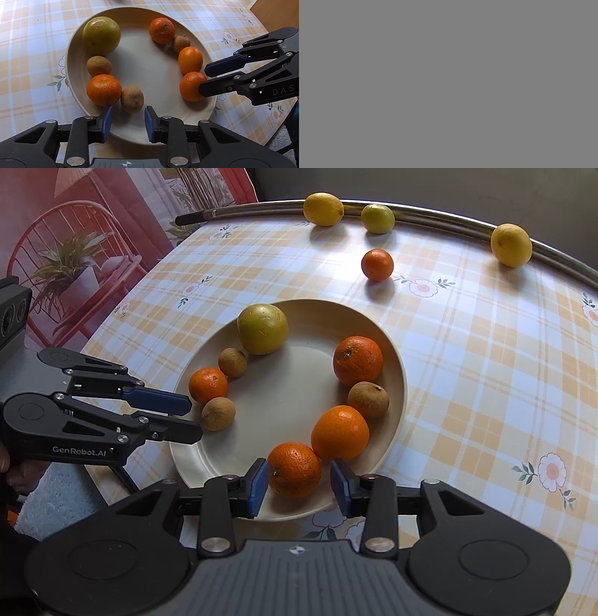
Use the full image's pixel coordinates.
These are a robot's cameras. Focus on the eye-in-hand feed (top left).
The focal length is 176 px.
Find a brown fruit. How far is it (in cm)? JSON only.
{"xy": [131, 99], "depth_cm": 17.4}
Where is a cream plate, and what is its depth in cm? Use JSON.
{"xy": [149, 71], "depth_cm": 22.9}
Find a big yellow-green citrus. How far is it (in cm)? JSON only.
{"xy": [101, 36], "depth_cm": 19.4}
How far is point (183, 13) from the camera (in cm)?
32.6
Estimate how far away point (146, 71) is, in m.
0.23
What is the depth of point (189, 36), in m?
0.26
